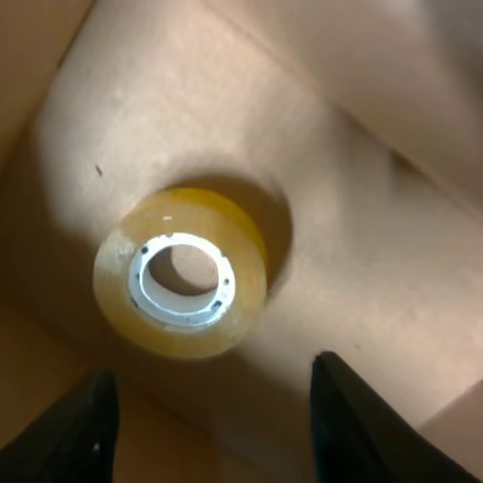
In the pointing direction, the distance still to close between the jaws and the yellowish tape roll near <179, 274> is 0.066 meters.
